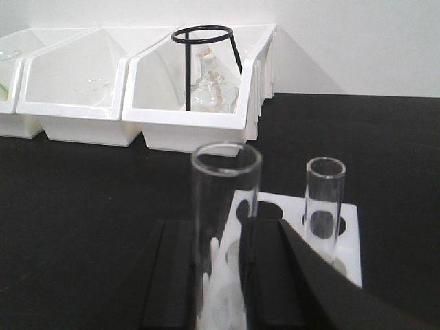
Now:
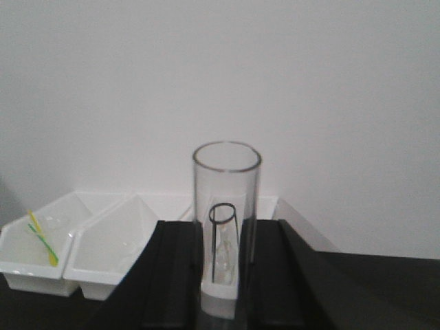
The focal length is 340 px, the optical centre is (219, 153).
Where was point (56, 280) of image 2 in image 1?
[9, 115]
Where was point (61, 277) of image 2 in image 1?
[14, 111]
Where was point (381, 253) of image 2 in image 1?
[390, 88]
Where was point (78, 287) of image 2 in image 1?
[41, 129]
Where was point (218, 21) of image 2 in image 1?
out of view
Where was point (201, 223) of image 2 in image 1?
moved
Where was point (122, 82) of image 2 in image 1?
out of view
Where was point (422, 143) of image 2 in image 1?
out of view
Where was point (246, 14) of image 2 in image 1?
out of view
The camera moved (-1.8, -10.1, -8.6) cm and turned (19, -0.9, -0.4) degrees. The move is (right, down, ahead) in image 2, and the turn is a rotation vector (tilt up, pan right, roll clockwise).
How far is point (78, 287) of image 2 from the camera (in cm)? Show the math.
Match in image 1: (41, 129)
Lens distortion: small
Corrected for the turn = (41, 129) rotated by (-19, 0.9, 0.4) degrees = (42, 242)
Parallax in y = 242 − 287 = -45 px
Pixels from centre = 242 − 153 = 89 px
Depth = (focal length × move down − pixels from centre × move ahead) / parallax = (340 × (-10.1) − 89 × (-8.6)) / (-45) = (-3434 − (-765.4)) / (-45) = -2668.6 / (-45) = 59.3 cm
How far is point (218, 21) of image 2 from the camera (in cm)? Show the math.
Match in image 1: out of view, so can't triangulate
Depth ≈ 60.8 cm
